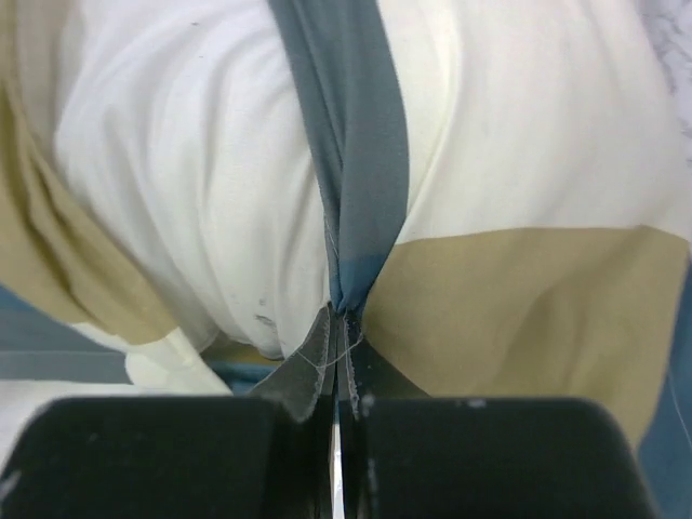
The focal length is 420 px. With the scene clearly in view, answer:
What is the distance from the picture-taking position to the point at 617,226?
170mm

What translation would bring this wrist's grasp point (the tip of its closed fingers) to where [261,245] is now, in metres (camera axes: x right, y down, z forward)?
(-0.029, -0.026, 0.009)

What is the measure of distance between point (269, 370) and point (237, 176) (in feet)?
0.268

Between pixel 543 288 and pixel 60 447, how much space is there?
0.170 m

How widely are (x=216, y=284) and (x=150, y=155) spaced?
57 millimetres

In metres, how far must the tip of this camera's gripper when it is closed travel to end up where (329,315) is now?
0.013

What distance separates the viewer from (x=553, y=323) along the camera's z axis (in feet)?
0.581

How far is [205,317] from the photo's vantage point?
0.186 meters

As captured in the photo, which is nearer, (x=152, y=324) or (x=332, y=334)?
(x=332, y=334)

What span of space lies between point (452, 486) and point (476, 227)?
0.129 m

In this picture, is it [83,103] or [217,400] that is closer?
[217,400]

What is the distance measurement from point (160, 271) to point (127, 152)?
5.0 centimetres

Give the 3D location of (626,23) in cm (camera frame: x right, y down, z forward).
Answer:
(10.9, -9.1, 16.1)

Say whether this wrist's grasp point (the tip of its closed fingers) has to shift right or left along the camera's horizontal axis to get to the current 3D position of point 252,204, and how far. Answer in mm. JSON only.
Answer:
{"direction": "left", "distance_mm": 32}

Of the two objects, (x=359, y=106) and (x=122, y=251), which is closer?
(x=359, y=106)

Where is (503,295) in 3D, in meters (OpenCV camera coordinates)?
(0.061, 0.013, 0.161)

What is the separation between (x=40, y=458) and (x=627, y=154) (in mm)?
197

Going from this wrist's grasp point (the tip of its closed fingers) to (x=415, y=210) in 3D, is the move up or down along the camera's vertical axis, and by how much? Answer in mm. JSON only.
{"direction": "up", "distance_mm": 38}

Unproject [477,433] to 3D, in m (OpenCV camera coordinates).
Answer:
(0.010, 0.013, 0.032)

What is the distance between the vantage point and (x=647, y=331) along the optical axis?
18.9 cm

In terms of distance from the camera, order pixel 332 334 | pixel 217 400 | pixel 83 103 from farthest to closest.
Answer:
1. pixel 83 103
2. pixel 332 334
3. pixel 217 400

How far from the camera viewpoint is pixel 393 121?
0.145 metres

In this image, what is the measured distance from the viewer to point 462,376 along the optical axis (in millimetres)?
167

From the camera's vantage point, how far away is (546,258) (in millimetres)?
164

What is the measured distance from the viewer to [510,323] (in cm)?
16.7

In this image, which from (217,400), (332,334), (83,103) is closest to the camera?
(217,400)

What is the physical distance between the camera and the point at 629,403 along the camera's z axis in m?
0.194
